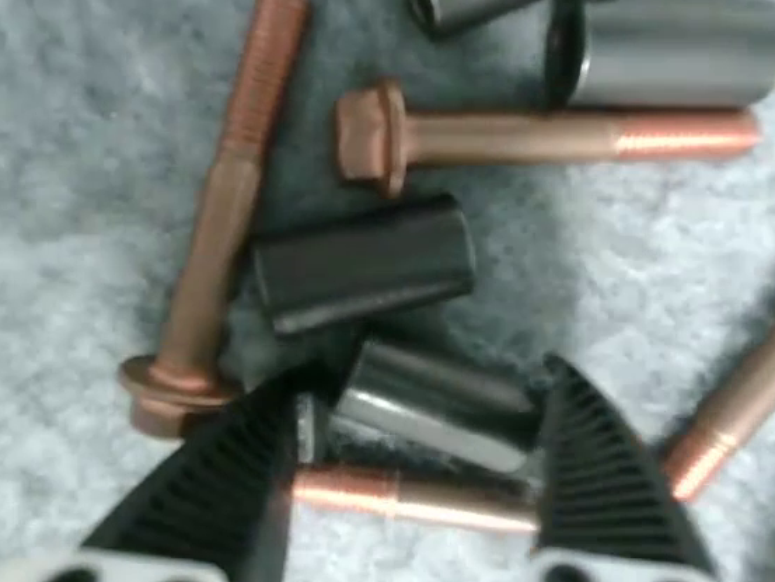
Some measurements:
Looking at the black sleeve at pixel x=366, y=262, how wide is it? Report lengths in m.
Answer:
About 0.016 metres, judging by the image.
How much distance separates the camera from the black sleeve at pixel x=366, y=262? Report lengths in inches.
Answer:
About 3.8 inches.
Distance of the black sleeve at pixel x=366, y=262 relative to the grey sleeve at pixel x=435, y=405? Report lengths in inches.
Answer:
Around 1.1 inches, point to point.
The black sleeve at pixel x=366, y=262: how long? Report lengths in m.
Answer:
It's about 0.033 metres long.
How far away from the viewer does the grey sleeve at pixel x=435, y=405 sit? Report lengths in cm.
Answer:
It's 10.5 centimetres away.
